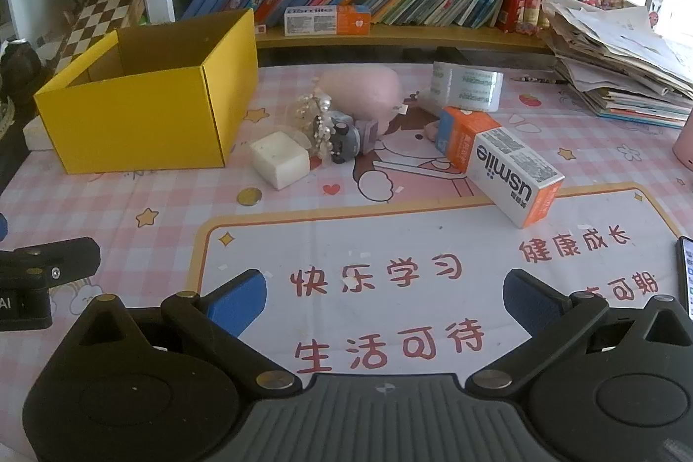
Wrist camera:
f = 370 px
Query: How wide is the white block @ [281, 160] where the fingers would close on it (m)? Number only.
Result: 0.053
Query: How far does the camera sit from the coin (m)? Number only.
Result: 0.345
